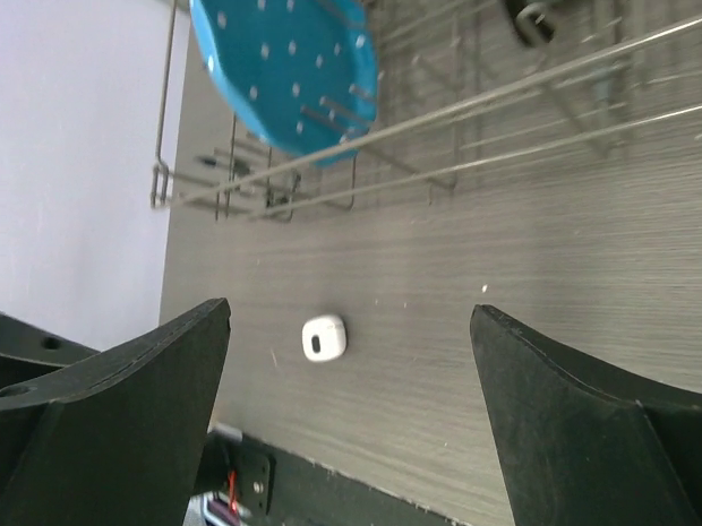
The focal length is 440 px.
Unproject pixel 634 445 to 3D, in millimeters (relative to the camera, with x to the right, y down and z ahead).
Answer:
(41, 26, 63)

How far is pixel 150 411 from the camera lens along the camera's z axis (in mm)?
95

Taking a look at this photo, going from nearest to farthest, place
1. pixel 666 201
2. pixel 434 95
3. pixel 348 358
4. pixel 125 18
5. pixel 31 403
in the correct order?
pixel 31 403 → pixel 666 201 → pixel 434 95 → pixel 348 358 → pixel 125 18

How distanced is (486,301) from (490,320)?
0.24m

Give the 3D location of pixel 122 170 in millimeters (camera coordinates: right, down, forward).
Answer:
(-396, -161, 770)

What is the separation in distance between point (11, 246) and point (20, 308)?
0.09 metres

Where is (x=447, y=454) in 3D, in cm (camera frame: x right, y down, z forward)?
(8.0, 15.9, 36.4)

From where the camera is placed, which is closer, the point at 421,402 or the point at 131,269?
the point at 421,402

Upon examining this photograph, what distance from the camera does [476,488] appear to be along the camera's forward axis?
345 mm

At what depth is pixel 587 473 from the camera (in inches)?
2.99

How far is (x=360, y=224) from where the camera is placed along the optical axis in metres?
0.46

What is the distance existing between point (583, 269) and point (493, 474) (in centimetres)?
17.0

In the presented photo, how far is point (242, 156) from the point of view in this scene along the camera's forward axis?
0.62 m

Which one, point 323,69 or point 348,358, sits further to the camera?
point 348,358

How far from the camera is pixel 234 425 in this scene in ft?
1.86

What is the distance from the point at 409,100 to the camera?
1.421 ft

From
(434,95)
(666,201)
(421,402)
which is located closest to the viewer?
(666,201)

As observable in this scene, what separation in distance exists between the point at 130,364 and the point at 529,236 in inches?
12.23

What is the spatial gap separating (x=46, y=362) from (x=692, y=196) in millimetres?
379

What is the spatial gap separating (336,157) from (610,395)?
306 mm

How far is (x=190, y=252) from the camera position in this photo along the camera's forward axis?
0.69m

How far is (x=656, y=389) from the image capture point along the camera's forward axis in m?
0.08

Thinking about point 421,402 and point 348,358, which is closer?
point 421,402
